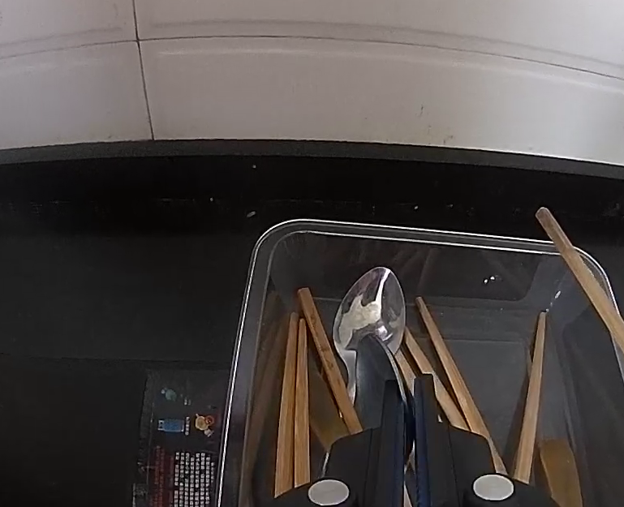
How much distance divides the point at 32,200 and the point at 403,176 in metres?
0.303

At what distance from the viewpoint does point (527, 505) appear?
0.068 meters

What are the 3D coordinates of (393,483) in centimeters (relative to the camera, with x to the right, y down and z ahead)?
(1.4, 4.1, 8.3)

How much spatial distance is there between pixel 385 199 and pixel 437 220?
47 mm

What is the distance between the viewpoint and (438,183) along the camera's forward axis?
1.251ft

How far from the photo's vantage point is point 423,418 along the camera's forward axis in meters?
0.101

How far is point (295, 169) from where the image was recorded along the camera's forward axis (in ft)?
1.227

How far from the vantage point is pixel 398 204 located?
0.389 metres

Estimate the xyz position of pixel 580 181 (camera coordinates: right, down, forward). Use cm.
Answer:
(22.7, -6.5, 38.2)

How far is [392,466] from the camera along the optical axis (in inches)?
3.42

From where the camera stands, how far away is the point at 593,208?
1.285 ft

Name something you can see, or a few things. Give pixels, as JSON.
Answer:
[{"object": "clear plastic tray", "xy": [269, 262]}, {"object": "metal spoon", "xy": [370, 324]}, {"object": "loose chopsticks", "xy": [291, 392]}]

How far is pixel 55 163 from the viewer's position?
0.353m
